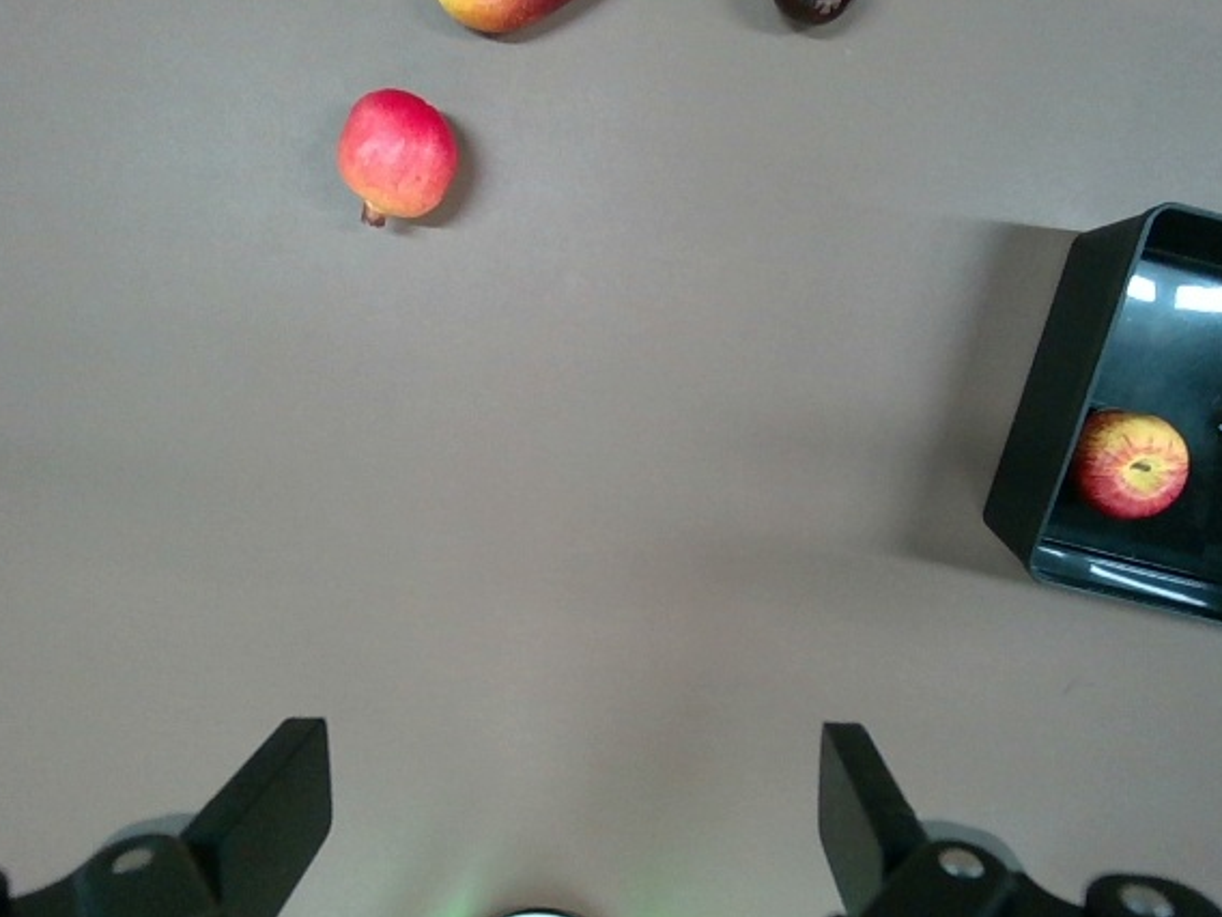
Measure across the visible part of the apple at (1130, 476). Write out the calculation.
Physical span ≈ 7.1 cm
Opposite edges: (1130, 412), (1130, 517)
Span in the image = 517 − 412 = 105 px
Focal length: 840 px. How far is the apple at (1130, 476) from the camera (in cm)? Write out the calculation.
Distance from the camera = focal length × physical span ÷ span in the image = 840 × 7.1 ÷ 105 = 56.8 cm
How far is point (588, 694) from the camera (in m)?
0.66
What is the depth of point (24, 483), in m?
0.64
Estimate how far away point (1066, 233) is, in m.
0.59
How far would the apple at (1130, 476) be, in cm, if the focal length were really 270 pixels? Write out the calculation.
Distance from the camera = focal length × physical span ÷ span in the image = 270 × 7.1 ÷ 105 = 18.3 cm
